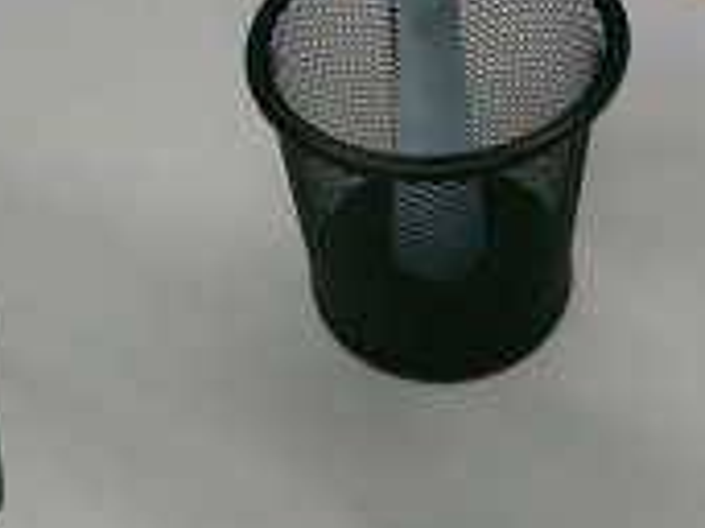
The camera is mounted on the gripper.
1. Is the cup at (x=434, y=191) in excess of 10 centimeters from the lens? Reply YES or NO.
YES
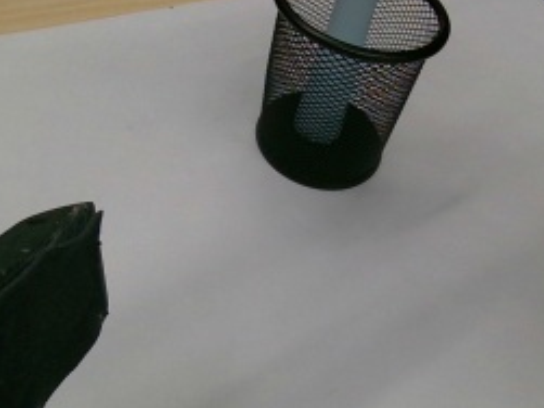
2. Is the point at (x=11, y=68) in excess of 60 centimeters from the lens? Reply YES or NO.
NO
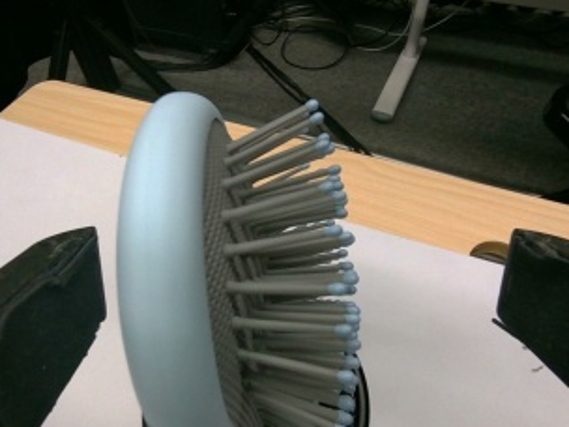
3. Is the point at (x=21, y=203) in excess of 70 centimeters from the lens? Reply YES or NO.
NO
